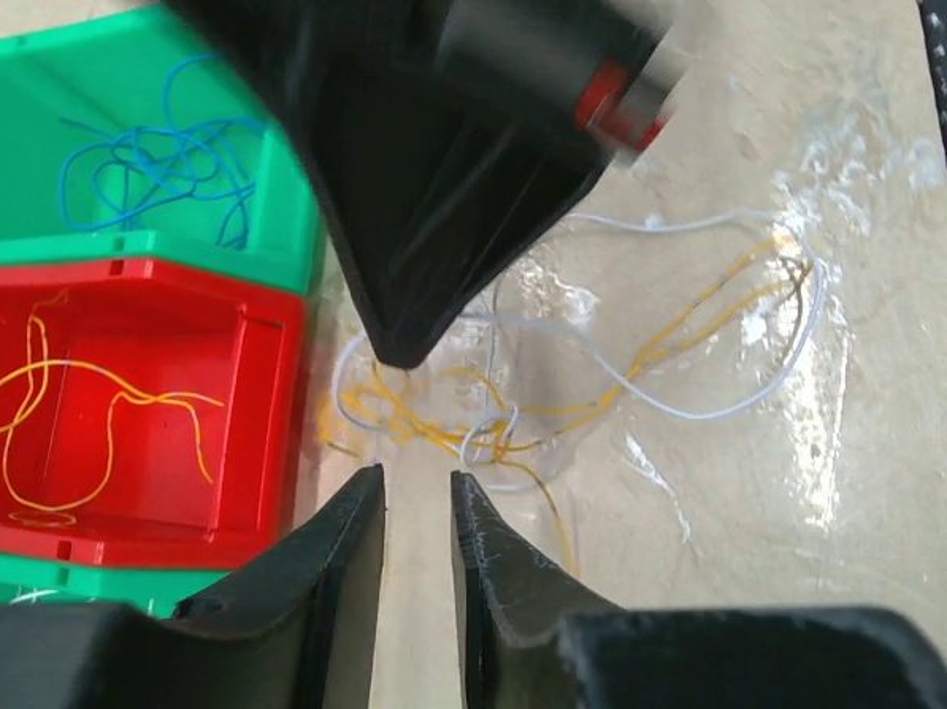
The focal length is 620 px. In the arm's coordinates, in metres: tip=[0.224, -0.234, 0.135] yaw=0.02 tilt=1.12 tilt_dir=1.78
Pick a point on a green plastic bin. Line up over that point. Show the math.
Green plastic bin: pixel (99, 72)
Spot straight below the gripper: (528, 509)
Error right in the picture ≈ -0.197 m
Error up in the picture ≈ 0.213 m
Picture right, in the arm's axes = (cos(yaw), sin(yaw)) = (cos(0.02), sin(0.02)) = (1.000, 0.020)
Picture up, in the arm's axes = (-sin(yaw), cos(yaw)) = (-0.020, 1.000)
Move = error right × picture right + error up × picture up = -0.197 × (1.000, 0.020) + 0.213 × (-0.020, 1.000) = (-0.201, 0.209) m
New position = tip + move = (0.224, -0.234) + (-0.201, 0.209) = (0.023, -0.025) m
Length of the move = √((-0.201)² + 0.209²) = 0.290 m
Lined up before the move (within 0.02 m)? 0.290 ≥ 0.02, so no
